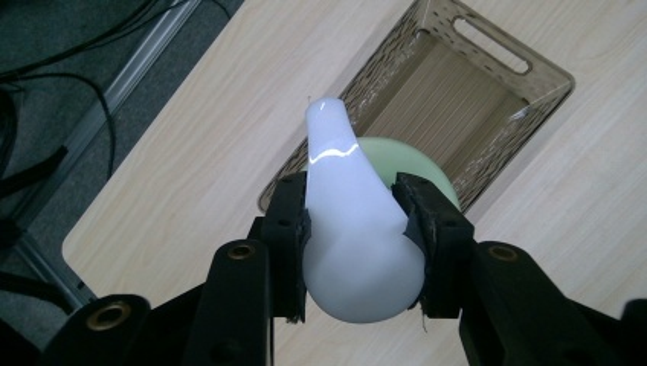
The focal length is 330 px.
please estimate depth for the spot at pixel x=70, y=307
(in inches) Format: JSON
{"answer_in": 44.8}
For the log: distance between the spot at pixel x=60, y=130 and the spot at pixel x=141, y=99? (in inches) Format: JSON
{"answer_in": 13.3}
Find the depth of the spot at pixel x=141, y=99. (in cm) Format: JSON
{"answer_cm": 112.4}
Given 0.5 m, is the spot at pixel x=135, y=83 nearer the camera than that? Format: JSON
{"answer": false}
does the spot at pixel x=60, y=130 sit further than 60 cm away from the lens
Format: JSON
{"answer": true}
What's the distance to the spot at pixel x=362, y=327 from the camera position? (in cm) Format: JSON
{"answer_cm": 37.6}
